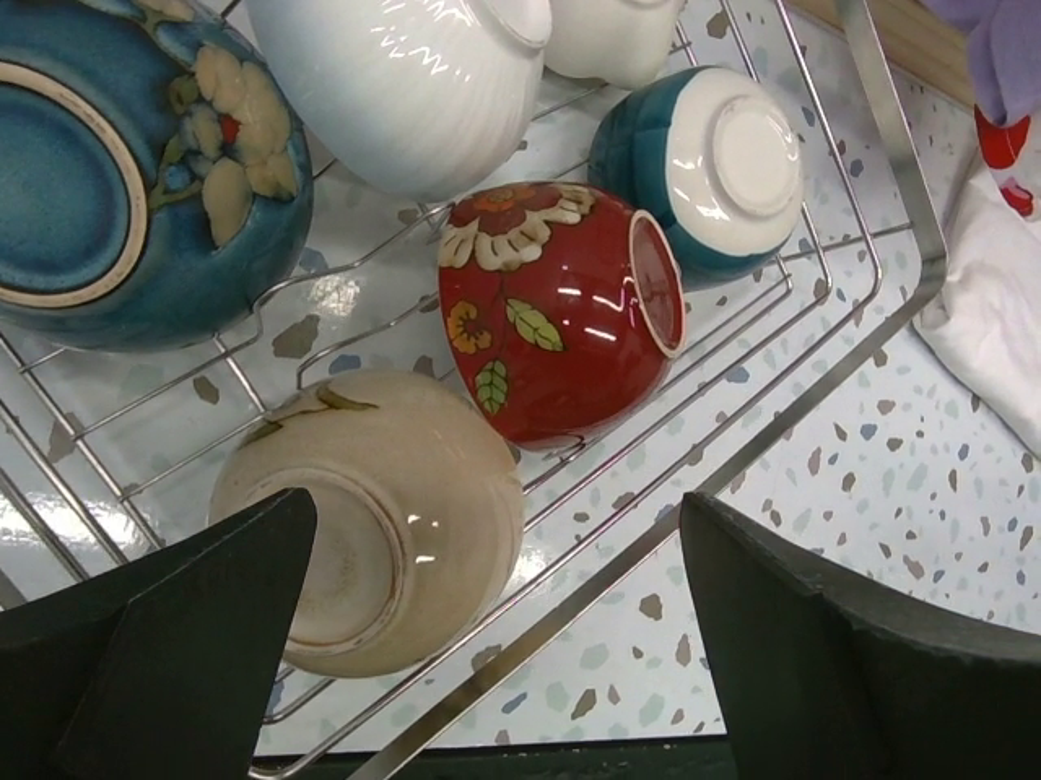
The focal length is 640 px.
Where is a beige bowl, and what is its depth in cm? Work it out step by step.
Position in the image: (410, 478)
Edges: (309, 389), (445, 644)
Apparent size = √((445 - 309)² + (644 - 389)²) = 289 px
True size ≈ 9.9 cm
Distance = focal length × true size / apparent size = 640 × 9.9 / 289 = 21.9 cm
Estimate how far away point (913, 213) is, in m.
0.325
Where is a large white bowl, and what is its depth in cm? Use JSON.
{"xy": [417, 90], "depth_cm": 20.6}
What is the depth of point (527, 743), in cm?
35.3
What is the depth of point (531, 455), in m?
0.350
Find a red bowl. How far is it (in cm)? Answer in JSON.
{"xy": [558, 277], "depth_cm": 21.7}
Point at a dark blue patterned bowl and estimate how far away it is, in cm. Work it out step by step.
Position in the image: (700, 147)
Edges: (637, 92), (779, 248)
Apparent size = √((779 - 637)² + (248 - 92)²) = 211 px
True size ≈ 10.4 cm
Distance = focal length × true size / apparent size = 640 × 10.4 / 211 = 31.5 cm
